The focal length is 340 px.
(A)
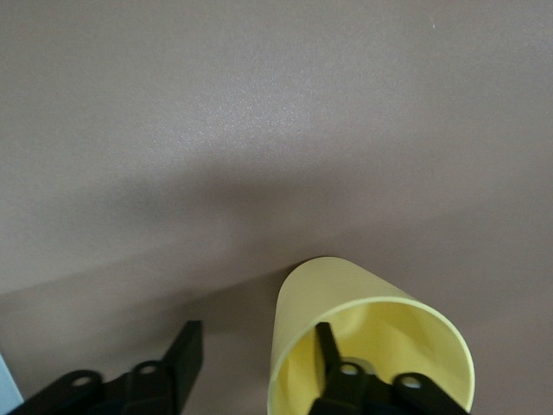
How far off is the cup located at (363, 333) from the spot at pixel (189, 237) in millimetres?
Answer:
114 mm
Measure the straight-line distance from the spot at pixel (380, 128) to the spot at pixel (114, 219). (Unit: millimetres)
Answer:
153 mm
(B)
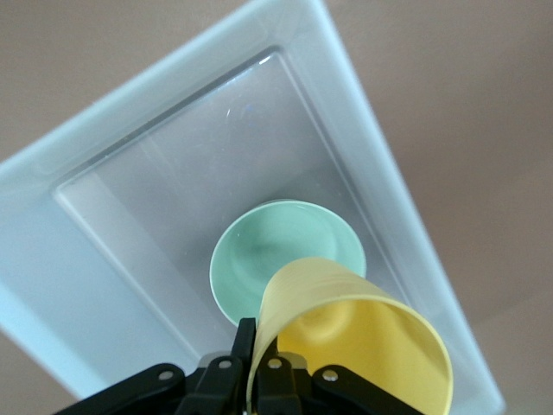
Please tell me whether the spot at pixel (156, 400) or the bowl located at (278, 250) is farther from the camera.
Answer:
the bowl located at (278, 250)
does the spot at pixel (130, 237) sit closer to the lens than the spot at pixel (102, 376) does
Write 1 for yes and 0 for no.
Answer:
0
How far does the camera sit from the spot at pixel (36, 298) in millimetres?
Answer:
219 mm
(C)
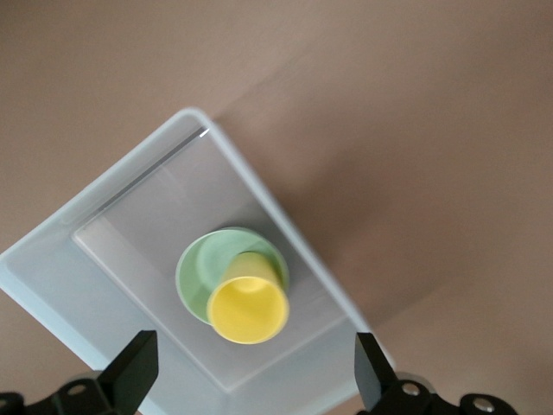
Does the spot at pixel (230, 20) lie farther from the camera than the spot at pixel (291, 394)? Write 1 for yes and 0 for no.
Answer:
0
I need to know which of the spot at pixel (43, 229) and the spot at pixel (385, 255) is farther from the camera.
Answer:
the spot at pixel (385, 255)
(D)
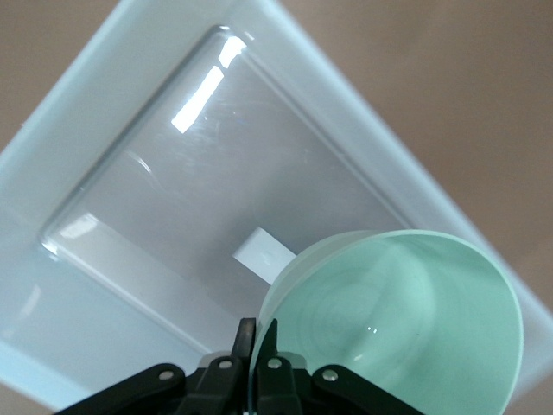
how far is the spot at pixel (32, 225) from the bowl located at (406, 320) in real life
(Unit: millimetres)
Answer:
257 mm
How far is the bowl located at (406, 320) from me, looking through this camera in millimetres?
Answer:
182 mm
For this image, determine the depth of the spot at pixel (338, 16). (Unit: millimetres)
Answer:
238 mm
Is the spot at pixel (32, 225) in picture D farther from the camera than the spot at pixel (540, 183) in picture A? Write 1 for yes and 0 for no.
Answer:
1
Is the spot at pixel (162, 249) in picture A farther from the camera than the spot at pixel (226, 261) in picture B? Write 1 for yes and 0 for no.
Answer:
0
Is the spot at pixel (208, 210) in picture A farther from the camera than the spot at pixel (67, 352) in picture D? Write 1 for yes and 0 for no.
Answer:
0
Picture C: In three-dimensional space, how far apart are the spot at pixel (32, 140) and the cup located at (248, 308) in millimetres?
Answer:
300 mm
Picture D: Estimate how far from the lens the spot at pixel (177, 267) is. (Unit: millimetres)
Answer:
280 mm
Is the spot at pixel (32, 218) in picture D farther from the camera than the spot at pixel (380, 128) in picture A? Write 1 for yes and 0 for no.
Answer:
1
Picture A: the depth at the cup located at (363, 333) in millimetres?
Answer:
194 mm
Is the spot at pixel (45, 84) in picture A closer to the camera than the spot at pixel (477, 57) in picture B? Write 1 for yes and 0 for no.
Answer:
1
